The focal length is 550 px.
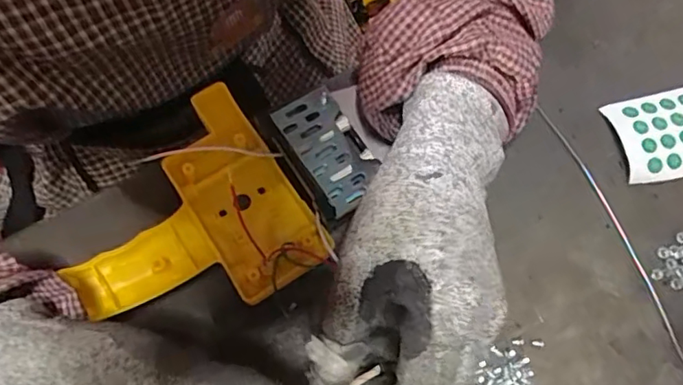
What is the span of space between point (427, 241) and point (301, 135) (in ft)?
0.437

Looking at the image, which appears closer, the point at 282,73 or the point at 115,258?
the point at 115,258

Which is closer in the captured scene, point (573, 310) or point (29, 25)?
point (29, 25)

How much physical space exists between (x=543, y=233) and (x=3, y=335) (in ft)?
0.958

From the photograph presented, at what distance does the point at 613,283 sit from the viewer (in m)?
0.330

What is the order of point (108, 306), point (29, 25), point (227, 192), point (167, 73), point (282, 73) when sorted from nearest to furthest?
point (29, 25) < point (108, 306) < point (227, 192) < point (167, 73) < point (282, 73)

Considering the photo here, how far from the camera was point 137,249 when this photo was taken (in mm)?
308

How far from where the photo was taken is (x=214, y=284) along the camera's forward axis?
323 millimetres

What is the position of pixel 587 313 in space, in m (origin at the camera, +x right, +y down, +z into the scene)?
(0.146, 0.072, 0.326)

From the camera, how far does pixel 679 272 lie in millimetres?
331

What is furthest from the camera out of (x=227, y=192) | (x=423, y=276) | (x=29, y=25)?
(x=227, y=192)

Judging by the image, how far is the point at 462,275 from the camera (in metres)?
0.210

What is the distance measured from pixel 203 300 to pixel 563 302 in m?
0.215

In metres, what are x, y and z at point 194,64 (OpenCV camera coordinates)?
(-0.105, -0.091, 0.390)

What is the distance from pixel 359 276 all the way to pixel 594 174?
194 mm

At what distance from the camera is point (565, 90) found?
1.198 feet

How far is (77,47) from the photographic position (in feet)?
0.949

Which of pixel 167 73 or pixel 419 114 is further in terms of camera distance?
pixel 167 73

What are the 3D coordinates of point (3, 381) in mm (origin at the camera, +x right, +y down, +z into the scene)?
(-140, 78, 226)

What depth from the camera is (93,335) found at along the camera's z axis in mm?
228

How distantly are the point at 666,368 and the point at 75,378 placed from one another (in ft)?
1.021

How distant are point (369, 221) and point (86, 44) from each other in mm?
181

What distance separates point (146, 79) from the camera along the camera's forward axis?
36.3 centimetres
